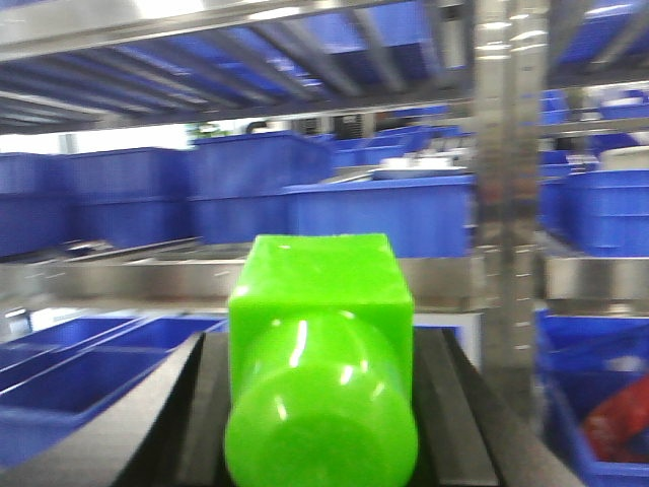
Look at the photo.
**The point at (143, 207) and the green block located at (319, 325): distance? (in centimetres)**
200.6 centimetres

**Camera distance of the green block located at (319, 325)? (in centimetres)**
8.4 centimetres

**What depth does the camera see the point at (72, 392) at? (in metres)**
1.980 metres

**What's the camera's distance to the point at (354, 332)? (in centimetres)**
8.4 centimetres

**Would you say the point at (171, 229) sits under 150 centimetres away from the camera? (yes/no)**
no

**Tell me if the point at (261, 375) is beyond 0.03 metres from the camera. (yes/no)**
yes

